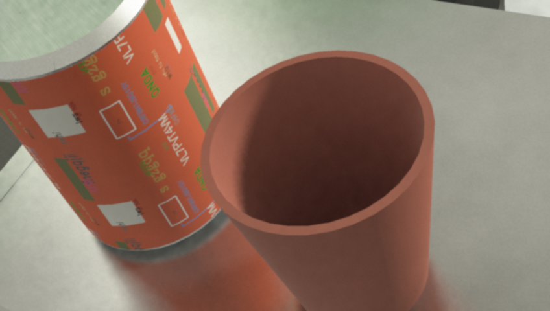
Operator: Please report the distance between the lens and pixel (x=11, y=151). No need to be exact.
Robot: 231 cm
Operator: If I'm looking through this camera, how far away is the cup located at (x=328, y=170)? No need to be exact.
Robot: 30 cm
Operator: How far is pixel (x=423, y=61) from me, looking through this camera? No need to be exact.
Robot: 36 cm
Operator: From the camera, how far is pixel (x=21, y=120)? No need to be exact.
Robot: 28 cm
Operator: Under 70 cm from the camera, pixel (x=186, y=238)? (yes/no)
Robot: yes
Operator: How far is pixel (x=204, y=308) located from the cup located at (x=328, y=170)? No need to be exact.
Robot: 7 cm
